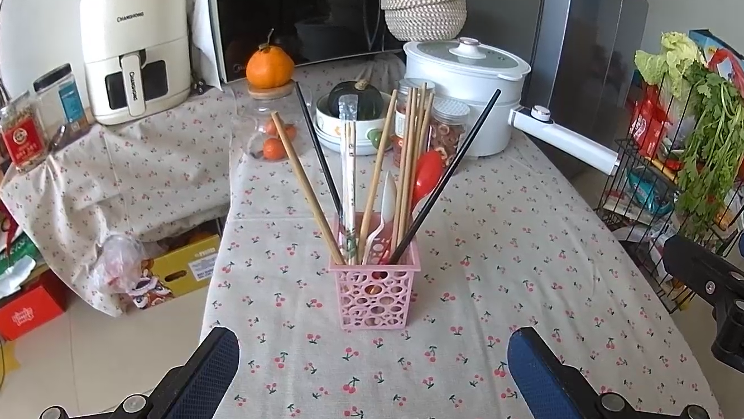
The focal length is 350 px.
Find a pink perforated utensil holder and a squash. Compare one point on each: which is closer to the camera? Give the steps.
Pink perforated utensil holder: pixel (374, 292), depth ≈ 31.8 cm
Squash: pixel (269, 67), depth ≈ 49.5 cm
Comparison: 31.8 < 49.5
Closer: pink perforated utensil holder
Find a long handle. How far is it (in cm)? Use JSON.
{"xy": [337, 257], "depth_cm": 28.5}
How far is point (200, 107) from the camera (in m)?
0.609
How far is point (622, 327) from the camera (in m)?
0.344
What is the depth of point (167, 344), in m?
0.645
